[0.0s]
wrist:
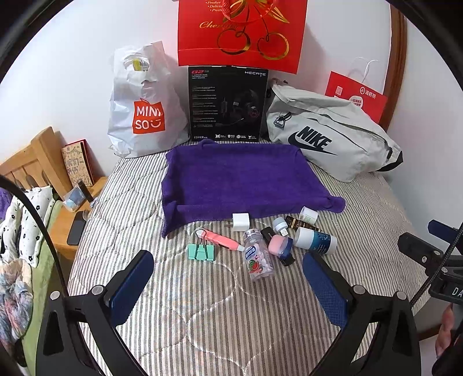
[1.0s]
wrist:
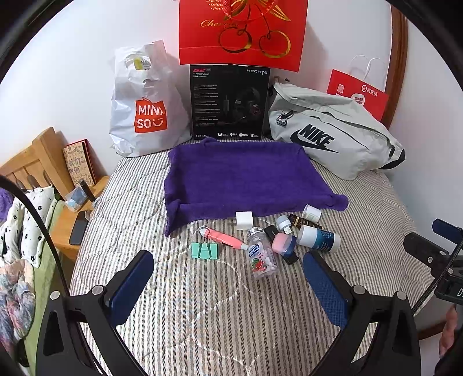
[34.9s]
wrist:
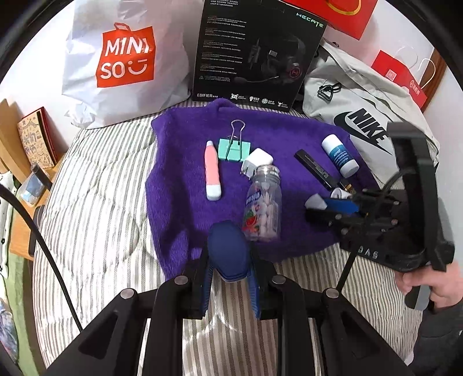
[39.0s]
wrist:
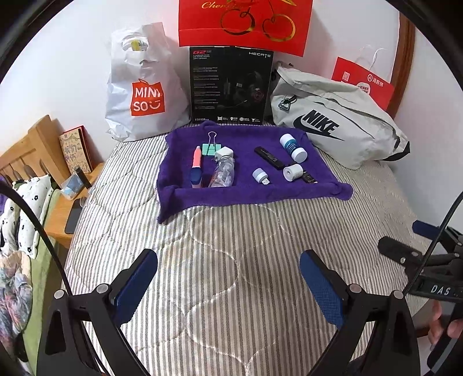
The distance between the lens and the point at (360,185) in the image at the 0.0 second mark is 0.430 meters.
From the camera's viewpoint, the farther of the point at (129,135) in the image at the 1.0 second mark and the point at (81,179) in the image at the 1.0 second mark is the point at (81,179) in the image at the 1.0 second mark.
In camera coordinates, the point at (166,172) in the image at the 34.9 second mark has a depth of 0.174 meters.
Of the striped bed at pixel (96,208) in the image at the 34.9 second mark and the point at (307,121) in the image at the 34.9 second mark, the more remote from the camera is the point at (307,121) in the image at the 34.9 second mark.
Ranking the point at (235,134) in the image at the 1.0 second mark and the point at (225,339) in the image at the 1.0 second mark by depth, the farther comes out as the point at (235,134) in the image at the 1.0 second mark.
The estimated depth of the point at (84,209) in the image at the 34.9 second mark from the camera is 0.170 meters.
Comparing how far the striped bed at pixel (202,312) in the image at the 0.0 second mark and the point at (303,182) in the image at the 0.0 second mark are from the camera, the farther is the point at (303,182) in the image at the 0.0 second mark.
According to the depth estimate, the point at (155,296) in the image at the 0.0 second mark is 0.230 meters from the camera.
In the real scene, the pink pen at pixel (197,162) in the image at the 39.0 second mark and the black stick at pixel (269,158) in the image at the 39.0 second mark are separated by 0.156 meters, point to point.
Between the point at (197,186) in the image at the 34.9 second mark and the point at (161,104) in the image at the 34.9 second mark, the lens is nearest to the point at (197,186) in the image at the 34.9 second mark.
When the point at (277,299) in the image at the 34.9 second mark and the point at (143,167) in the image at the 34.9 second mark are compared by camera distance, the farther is the point at (143,167) in the image at the 34.9 second mark.
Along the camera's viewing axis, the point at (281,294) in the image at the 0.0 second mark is 0.240 meters out.
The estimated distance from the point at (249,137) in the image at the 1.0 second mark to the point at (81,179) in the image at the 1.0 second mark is 0.638 meters.
